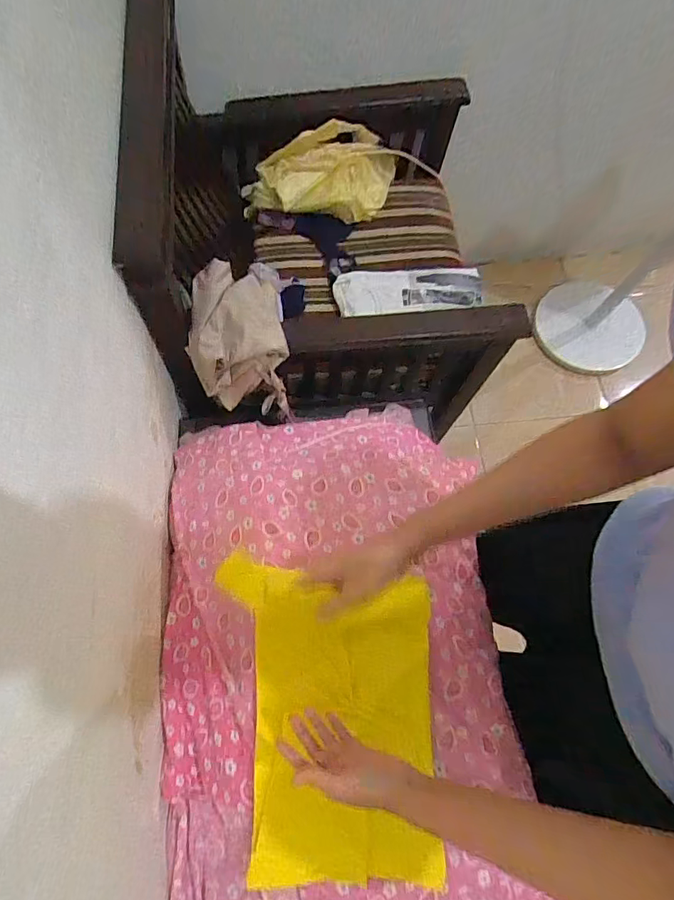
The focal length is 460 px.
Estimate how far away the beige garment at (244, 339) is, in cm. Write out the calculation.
Edges: (227, 262), (231, 411)
True span ≈ 25.8 cm
Span in pixels = sqrt((231 - 227)^2 + (411 - 262)^2) = 149 px
Distance from the camera = focal length * true span / span in pixels = 460 * 25.8 / 149 = 79.7 cm
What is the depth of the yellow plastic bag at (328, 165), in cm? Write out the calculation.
Edges: (241, 191), (389, 190)
True span ≈ 33.4 cm
Span in pixels = sqrt((389 - 241)^2 + (191 - 190)^2) = 148 px
Distance from the camera = focal length * true span / span in pixels = 460 * 33.4 / 148 = 103.8 cm
